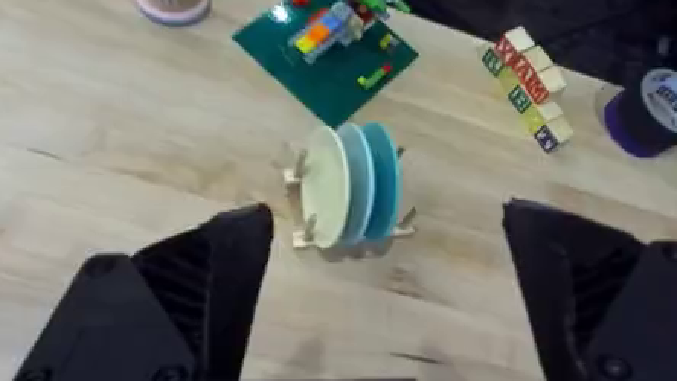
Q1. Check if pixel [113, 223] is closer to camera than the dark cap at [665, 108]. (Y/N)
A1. Y

